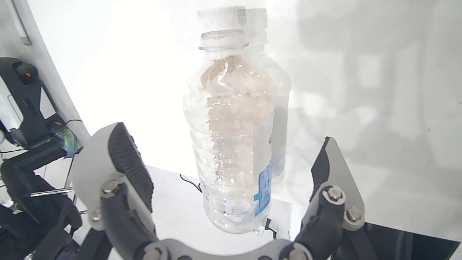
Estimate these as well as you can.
- required jaw opening for the white cap at (x=222, y=18) (centimetres): 1.5
- the white cap at (x=222, y=18) depth from viewpoint (centimetres): 13.9
